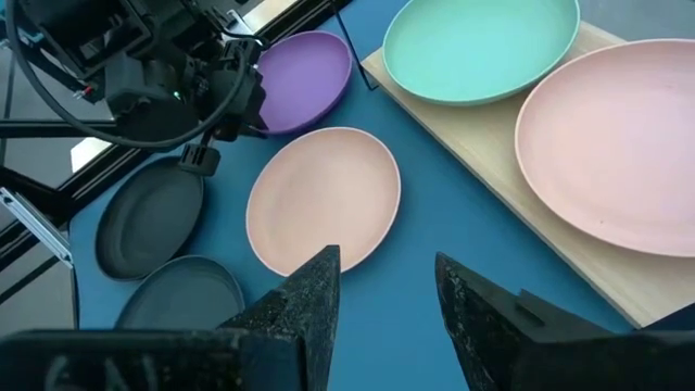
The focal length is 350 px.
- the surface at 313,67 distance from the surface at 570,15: 0.339 metres
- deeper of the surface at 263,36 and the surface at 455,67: The surface at 263,36
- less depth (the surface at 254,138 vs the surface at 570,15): The surface at 570,15
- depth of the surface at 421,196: 0.390 metres
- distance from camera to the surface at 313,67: 0.542 metres
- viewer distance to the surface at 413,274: 0.355 metres
